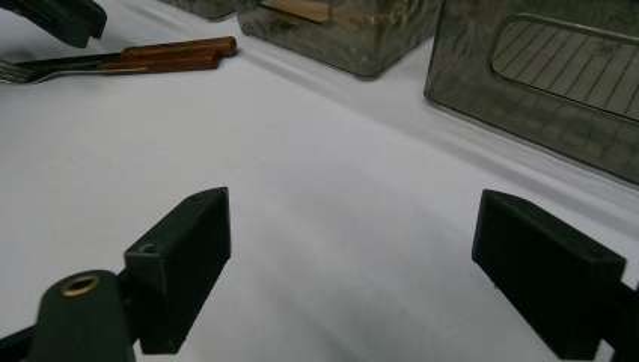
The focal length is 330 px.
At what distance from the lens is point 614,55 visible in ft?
0.433

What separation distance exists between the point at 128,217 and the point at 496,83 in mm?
204

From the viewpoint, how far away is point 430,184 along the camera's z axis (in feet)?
0.546

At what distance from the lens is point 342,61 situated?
232mm

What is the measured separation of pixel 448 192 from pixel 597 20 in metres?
0.090

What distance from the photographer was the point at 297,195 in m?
0.169

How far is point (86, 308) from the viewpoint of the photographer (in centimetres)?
5.3

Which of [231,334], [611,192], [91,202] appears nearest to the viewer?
[231,334]

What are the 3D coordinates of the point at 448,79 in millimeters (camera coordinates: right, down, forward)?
(75, -59, 187)

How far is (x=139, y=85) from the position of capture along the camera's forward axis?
0.253m

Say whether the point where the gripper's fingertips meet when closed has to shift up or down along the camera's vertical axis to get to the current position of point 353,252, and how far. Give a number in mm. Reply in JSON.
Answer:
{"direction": "down", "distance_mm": 23}

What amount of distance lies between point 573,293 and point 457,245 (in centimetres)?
7.9

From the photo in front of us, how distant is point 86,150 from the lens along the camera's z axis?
20.7cm

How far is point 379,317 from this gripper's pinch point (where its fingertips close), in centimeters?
4.9

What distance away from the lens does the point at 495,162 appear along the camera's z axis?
17.3 cm

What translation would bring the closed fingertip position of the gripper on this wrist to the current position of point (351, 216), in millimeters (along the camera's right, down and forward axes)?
(7, 8, 46)

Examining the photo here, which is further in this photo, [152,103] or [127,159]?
[152,103]

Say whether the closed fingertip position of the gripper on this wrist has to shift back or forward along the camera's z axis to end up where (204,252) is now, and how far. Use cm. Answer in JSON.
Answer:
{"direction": "back", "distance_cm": 3.4}

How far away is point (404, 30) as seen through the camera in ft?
0.752

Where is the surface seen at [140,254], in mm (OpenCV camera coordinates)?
(-34, 14, 62)

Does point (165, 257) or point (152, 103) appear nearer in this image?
point (165, 257)

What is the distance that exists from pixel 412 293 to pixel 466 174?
73mm

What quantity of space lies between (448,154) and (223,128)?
137 millimetres

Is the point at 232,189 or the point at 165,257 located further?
the point at 232,189

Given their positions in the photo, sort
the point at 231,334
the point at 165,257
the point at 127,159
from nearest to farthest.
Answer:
the point at 165,257, the point at 231,334, the point at 127,159

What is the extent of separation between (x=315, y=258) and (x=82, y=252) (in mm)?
114

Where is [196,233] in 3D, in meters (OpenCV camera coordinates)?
(-0.028, 0.012, 0.074)
